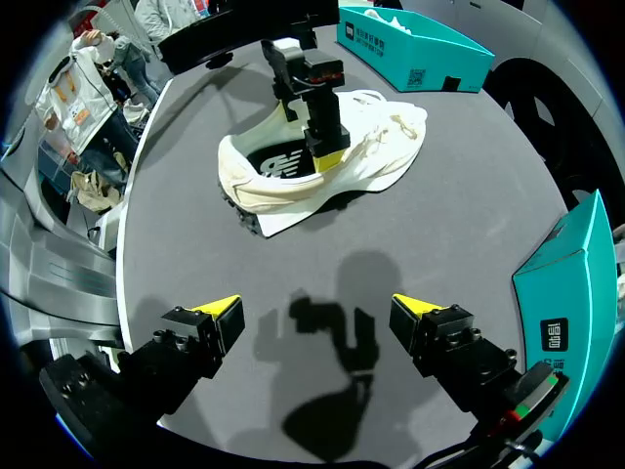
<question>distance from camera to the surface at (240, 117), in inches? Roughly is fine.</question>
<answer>It's 14 inches away.</answer>
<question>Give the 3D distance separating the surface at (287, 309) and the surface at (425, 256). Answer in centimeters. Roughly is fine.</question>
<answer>roughly 17 centimeters</answer>
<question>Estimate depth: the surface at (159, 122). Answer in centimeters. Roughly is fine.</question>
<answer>Somewhere near 40 centimeters.</answer>
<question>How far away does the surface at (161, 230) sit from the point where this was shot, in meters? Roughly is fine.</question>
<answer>It's 0.27 meters away.</answer>
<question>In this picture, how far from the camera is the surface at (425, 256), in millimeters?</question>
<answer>About 223 millimeters from the camera.</answer>
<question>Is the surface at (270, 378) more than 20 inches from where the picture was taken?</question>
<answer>no</answer>
